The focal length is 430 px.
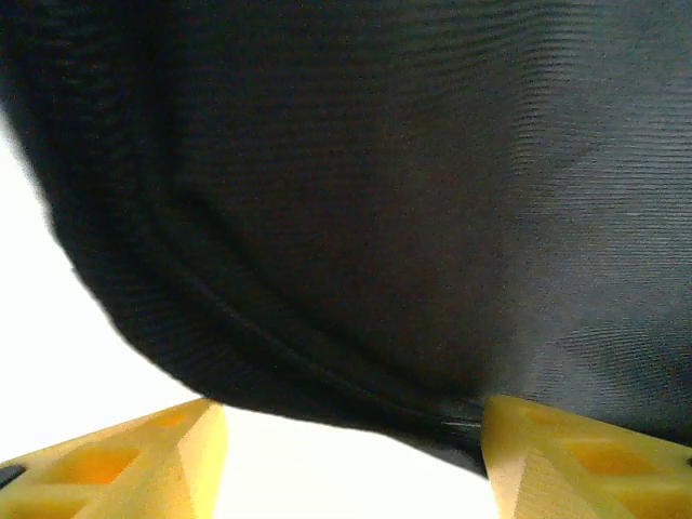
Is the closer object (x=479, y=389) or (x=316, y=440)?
(x=479, y=389)

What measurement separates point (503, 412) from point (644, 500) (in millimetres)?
26

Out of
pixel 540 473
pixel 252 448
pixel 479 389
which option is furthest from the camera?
pixel 252 448

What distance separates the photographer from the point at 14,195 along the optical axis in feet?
0.403

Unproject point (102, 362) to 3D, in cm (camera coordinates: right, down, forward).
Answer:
(-8.7, 3.7, 15.1)

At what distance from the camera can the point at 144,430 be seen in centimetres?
7.5

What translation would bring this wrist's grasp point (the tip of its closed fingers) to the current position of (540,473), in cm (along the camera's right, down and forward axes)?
(2.9, -0.1, -2.7)

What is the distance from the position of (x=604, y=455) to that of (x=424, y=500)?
0.215m

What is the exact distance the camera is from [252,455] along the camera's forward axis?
19.2 centimetres

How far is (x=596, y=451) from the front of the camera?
0.071 metres

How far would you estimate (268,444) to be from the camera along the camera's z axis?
19.3 cm

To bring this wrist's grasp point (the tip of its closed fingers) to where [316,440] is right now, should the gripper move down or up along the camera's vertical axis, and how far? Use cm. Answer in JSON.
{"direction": "down", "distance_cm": 5.2}

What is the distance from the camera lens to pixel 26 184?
0.403ft

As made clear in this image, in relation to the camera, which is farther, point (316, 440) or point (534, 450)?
point (316, 440)

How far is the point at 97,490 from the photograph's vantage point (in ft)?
0.193

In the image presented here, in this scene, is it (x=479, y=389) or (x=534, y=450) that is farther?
(x=479, y=389)

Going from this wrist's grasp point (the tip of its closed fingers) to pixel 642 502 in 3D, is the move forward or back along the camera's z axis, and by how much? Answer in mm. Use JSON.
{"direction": "back", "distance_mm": 35}

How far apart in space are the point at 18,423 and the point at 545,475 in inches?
6.67

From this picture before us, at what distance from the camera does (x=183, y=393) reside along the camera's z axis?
167mm

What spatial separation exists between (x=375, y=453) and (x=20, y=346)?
16.6 centimetres

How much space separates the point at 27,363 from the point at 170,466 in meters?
0.109

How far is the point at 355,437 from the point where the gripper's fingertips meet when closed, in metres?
0.131

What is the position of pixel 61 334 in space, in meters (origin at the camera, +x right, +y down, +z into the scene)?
(-0.096, 0.026, 0.142)

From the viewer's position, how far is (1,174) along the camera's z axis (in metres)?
0.120

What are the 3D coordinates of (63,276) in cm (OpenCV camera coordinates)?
(-9.1, 0.6, 13.6)

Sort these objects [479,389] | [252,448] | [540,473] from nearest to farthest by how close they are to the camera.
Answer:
[540,473], [479,389], [252,448]

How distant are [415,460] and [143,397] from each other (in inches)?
5.96
